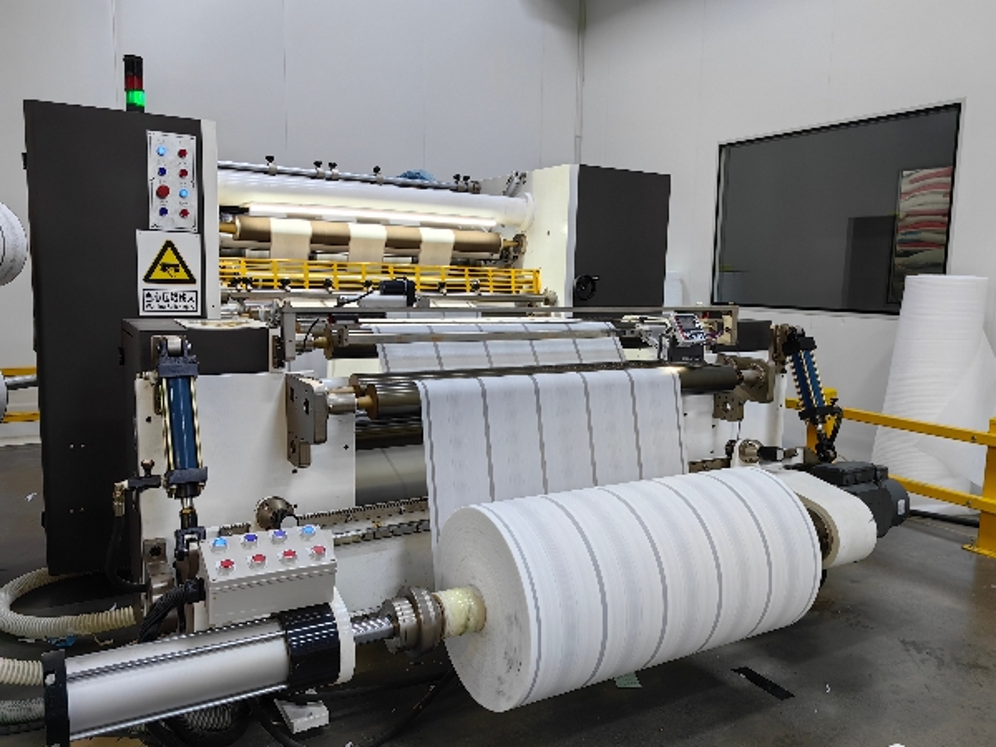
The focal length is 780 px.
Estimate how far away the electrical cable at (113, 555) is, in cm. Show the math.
Endpoints: (114, 515), (139, 592)
True size ≈ 21.9 cm
Size in pixels = √((139 - 114)² + (592 - 515)²) = 81 px
Distance = focal length × true size / size in pixels = 780 × 21.9 / 81 = 210.9 cm
